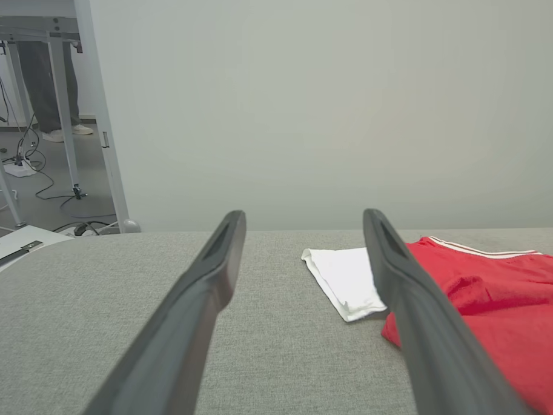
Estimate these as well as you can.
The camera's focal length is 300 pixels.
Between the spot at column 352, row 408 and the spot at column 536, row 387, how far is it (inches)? 5.4 inches.
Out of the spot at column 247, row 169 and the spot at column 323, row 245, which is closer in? The spot at column 323, row 245.
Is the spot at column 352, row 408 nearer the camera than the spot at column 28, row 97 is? Yep.
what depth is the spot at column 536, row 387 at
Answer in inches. 7.9 inches.
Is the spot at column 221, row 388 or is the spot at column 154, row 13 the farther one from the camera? The spot at column 154, row 13.
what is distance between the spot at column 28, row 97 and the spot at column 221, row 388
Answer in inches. 97.6 inches.
